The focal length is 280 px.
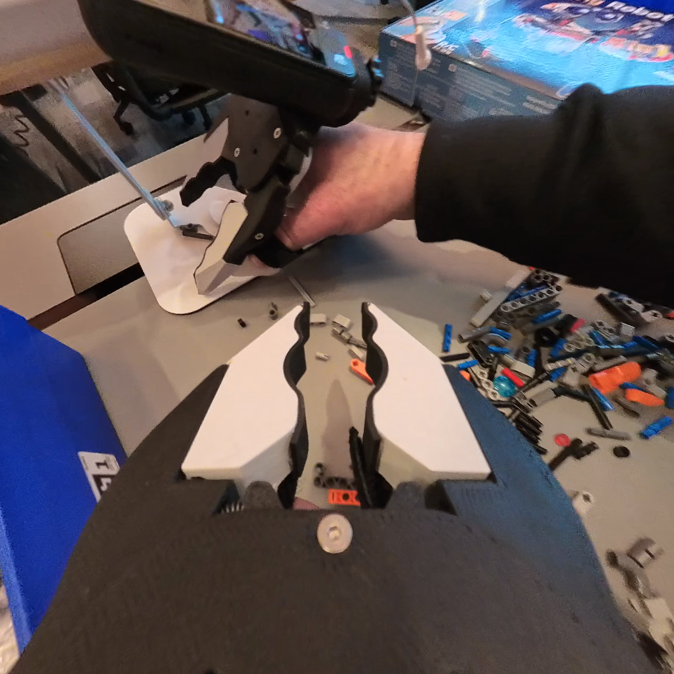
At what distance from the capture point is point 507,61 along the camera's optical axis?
28.1cm

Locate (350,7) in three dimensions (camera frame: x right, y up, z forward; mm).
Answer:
(114, 2695, 2316)

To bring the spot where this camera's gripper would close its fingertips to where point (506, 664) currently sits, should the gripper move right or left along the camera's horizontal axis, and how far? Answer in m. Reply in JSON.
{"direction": "right", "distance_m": 0.022}

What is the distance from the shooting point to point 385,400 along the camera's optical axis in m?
0.080

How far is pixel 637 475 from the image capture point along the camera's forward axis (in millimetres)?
179

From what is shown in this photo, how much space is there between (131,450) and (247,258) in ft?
0.543

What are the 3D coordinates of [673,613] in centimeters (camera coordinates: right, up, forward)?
(17.9, -14.7, 15.0)

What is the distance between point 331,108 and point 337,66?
0.65 inches

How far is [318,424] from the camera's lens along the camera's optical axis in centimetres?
20.5

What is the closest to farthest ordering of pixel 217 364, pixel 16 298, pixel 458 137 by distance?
pixel 458 137 < pixel 217 364 < pixel 16 298

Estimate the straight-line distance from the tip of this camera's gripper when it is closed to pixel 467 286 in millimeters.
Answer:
149

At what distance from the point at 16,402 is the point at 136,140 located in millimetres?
2157

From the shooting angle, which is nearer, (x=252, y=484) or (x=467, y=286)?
(x=252, y=484)

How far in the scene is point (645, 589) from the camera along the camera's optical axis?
15.1 cm

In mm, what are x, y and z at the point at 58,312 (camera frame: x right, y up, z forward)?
(-264, 23, 268)

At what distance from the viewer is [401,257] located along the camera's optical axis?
0.864 ft

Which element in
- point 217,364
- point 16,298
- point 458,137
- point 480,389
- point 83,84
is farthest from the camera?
point 83,84

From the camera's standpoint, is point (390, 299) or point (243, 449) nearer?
point (243, 449)

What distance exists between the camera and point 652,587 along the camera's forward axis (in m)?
0.156

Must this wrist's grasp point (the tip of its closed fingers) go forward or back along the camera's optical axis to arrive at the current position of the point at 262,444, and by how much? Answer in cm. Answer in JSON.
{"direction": "back", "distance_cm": 8.4}

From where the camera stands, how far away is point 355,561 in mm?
46

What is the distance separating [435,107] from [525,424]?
364 millimetres

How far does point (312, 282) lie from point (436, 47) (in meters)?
0.297

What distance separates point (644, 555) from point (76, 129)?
2.794 meters

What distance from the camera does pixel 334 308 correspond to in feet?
0.805

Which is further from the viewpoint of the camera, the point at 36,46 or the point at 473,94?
the point at 473,94

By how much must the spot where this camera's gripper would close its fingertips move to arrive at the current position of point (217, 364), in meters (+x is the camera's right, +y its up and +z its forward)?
(-0.098, -0.038, 0.079)
